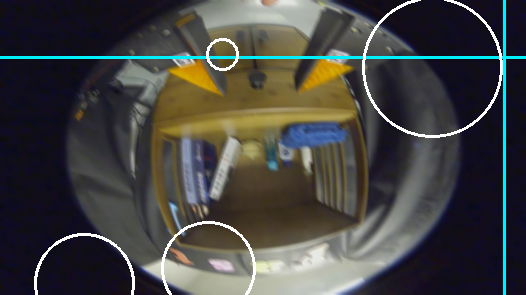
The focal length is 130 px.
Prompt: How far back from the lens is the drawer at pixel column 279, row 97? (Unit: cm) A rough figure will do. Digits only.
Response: 29

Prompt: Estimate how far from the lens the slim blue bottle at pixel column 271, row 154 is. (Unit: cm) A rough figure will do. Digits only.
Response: 54

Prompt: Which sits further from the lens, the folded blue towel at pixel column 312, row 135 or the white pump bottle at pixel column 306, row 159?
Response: white pump bottle

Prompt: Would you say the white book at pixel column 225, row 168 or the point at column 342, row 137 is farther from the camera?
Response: white book at pixel column 225, row 168

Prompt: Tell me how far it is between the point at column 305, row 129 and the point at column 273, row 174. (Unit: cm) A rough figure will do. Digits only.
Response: 34

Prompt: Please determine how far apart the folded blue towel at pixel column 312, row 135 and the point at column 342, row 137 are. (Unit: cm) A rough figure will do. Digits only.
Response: 10

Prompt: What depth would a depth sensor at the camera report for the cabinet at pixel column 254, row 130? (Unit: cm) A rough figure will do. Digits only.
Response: 41

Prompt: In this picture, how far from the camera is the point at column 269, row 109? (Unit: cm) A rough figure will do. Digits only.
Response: 28

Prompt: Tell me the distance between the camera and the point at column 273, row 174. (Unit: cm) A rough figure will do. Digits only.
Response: 61

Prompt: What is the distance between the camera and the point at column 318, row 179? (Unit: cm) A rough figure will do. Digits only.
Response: 58

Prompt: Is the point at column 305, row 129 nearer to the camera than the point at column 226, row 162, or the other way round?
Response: point at column 305, row 129

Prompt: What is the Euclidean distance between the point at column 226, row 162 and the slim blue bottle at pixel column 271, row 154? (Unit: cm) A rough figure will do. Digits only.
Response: 19

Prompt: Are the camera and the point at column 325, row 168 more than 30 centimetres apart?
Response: Yes

